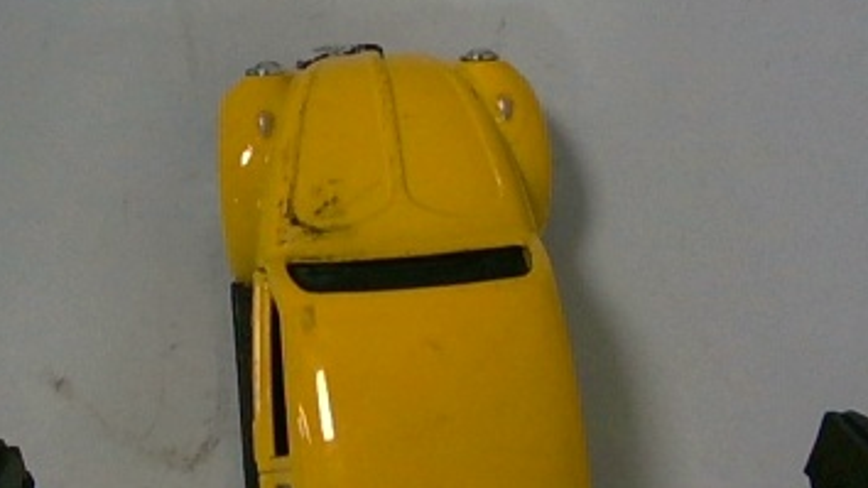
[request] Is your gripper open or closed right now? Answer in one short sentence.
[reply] My gripper is open, with its two fingers spread wide apart.
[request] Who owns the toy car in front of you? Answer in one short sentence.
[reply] I can't tell from the photo who owns it.
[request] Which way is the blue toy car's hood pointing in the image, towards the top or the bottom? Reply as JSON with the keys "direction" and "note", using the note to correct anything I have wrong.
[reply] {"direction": "top", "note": "The toy car is yellow, not blue."}
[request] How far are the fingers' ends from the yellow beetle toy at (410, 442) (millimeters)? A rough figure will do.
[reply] The gap from the gripper tips to the yellow beetle toy at (410, 442) is around 12 millimeters.
